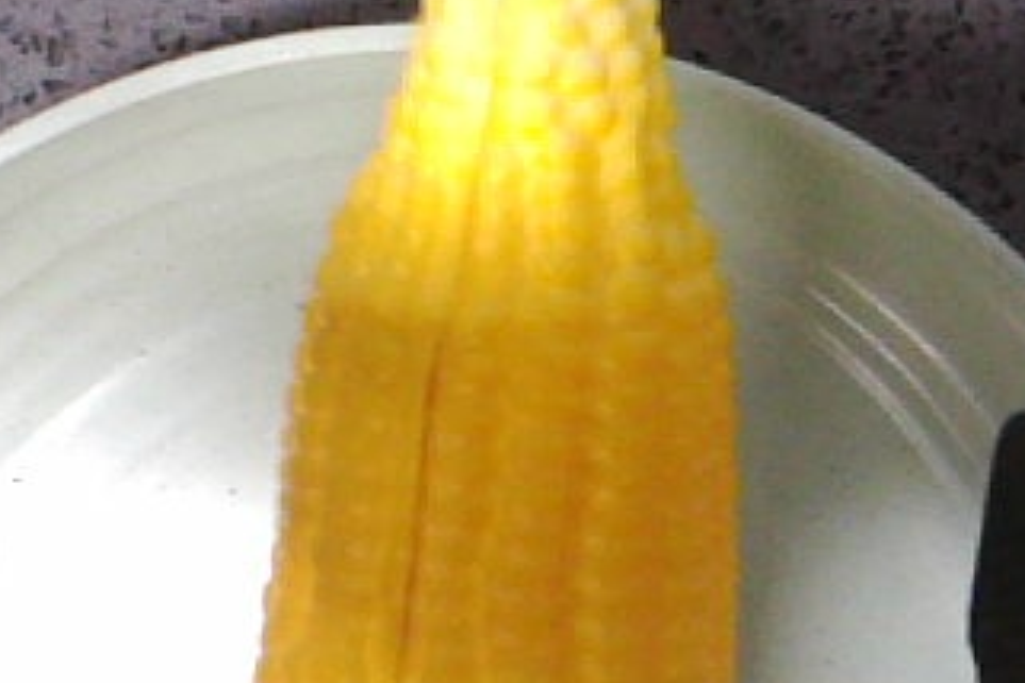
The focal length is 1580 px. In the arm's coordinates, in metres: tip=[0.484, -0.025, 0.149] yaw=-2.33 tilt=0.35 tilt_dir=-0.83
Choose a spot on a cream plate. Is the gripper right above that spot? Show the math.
Cream plate: at (97, 276)
Going straight down, the gripper lands at: (482, 437)
Error right in the image ≈ -0.045 m
Error up in the image ≈ 0.010 m
Image right, in the arm's axes = (cos(yaw), sin(yaw)) = (cos(-2.33), sin(-2.33)) = (-0.688, -0.725)
Image up, in the arm's axes = (-sin(yaw), cos(yaw)) = (0.725, -0.688)
Move = error right × image right + error up × image up = -0.045 × (-0.688, -0.725) + 0.010 × (0.725, -0.688) = (0.038, 0.026) m
Target = tip + move = (0.484, -0.025) + (0.038, 0.026) = (0.522, 0.001) m
Length of the move = √(0.038² + 0.026²) = 0.046 m
Lined up (within 0.02 m)? 0.046 ≥ 0.02, so no
